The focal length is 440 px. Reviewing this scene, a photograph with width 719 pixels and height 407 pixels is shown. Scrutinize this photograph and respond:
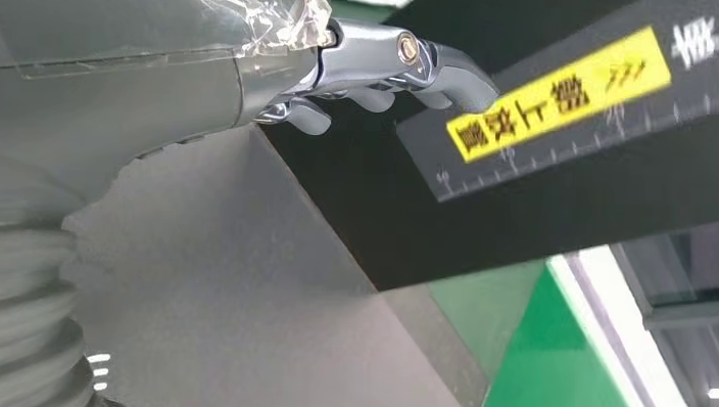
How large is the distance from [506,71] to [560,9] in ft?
0.091

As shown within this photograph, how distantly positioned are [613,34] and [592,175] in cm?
5.3

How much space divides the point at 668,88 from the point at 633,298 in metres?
1.799

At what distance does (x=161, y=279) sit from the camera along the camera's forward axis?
0.198m

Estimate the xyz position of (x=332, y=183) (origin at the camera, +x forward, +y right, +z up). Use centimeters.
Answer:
(25.1, -1.5, 1.1)

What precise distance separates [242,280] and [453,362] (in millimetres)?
174

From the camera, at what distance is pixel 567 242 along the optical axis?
19.1 centimetres

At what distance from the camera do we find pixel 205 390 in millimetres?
197

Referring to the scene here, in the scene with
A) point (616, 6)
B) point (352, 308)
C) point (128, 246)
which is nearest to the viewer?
point (616, 6)

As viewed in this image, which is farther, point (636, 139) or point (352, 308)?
point (352, 308)

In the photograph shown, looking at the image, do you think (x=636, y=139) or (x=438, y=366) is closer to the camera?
(x=636, y=139)

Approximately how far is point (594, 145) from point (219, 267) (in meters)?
0.176

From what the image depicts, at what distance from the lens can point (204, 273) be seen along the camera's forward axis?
8.31 inches

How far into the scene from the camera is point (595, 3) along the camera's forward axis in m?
0.143

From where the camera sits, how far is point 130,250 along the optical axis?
19.2 centimetres

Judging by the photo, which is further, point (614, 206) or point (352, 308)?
point (352, 308)

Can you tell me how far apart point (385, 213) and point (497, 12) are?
0.381ft

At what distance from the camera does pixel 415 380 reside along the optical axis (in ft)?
0.931

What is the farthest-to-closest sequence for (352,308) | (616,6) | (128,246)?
(352,308)
(128,246)
(616,6)

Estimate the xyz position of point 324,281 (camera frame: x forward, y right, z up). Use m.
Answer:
(0.257, -0.020, -0.046)

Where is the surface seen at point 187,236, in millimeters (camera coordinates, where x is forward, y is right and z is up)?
(211, -81, -16)

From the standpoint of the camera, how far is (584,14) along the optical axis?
0.479 feet

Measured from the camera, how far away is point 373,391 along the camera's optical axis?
0.849ft
